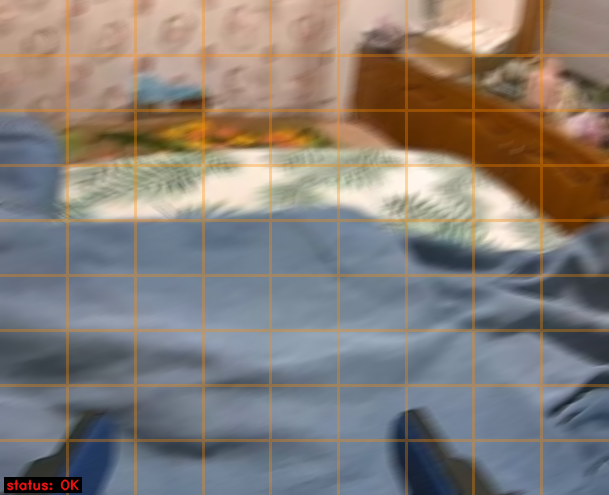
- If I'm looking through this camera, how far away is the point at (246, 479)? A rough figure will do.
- 0.14 metres
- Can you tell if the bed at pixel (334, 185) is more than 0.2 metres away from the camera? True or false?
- true
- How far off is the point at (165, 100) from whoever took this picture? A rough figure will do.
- 1.77 metres
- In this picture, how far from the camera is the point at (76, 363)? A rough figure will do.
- 0.16 metres
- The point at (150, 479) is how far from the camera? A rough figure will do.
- 0.13 metres
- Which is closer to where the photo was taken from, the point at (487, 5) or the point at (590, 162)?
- the point at (590, 162)
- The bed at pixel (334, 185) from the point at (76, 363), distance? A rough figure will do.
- 0.31 metres
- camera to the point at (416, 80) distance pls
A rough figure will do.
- 1.86 metres
